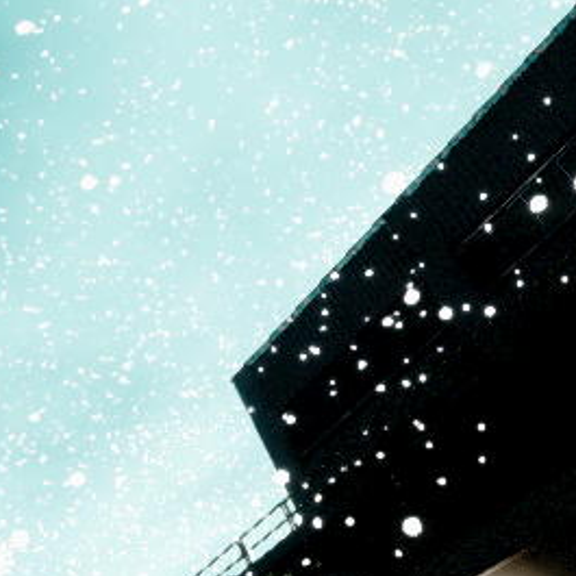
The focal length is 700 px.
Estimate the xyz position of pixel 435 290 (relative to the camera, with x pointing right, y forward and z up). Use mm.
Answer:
(4218, 20244, -218)

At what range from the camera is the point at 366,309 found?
22026 mm

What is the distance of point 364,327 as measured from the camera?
2196cm

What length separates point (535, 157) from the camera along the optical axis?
63.1 ft

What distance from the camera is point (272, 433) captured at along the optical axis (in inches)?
924

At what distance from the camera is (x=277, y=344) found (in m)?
24.3

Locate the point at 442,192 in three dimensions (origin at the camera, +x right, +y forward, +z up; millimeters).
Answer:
(4428, 20947, 2521)

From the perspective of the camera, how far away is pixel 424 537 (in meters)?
19.1

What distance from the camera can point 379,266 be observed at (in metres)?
22.0

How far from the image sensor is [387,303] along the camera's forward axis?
21514 millimetres

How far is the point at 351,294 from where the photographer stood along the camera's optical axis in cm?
2252
